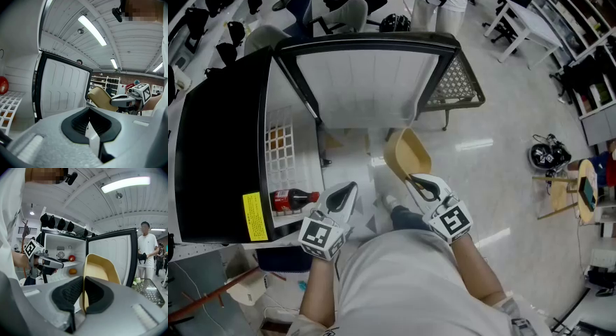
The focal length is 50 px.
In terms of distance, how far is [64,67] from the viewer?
318 millimetres

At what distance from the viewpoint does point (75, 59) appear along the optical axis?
388.8cm

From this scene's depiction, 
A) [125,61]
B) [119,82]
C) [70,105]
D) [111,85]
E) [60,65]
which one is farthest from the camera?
[111,85]

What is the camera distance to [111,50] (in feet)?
6.45

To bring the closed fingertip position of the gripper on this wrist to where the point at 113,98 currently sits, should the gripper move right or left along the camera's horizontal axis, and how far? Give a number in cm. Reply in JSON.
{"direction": "right", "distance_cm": 11.4}

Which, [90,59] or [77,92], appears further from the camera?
[90,59]

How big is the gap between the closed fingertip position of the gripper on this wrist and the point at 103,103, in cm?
9.7

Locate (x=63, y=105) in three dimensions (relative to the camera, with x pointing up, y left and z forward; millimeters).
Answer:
(-163, 158, 352)

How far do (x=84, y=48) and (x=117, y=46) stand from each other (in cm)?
168.5

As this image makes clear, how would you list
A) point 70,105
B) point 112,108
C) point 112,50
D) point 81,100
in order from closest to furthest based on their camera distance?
point 112,108, point 70,105, point 81,100, point 112,50

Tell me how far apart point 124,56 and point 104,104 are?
10.273 feet

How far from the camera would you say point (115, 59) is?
8.553ft

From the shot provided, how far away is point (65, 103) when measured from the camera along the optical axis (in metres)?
0.36

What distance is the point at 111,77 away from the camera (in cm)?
396.1

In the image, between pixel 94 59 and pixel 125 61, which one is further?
pixel 94 59

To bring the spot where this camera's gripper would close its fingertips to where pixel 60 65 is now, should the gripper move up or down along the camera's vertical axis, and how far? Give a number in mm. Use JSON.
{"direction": "up", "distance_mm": 171}

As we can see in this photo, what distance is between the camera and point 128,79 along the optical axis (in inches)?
120.18

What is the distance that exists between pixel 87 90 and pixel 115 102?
0.30 meters

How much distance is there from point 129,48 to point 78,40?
91.38 inches

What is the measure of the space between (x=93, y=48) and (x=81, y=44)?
26.61 inches

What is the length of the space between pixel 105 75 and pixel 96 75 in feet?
3.02

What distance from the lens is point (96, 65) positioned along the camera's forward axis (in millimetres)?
3991

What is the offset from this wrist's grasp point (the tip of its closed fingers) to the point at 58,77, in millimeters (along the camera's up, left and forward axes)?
(97, 184, 200)

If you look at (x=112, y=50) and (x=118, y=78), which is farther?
(x=118, y=78)

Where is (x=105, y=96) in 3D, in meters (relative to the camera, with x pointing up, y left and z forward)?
(-0.053, -0.086, 0.186)

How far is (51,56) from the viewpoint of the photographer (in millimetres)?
257

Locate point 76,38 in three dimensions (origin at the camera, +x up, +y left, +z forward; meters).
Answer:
(1.992, 0.370, 1.721)
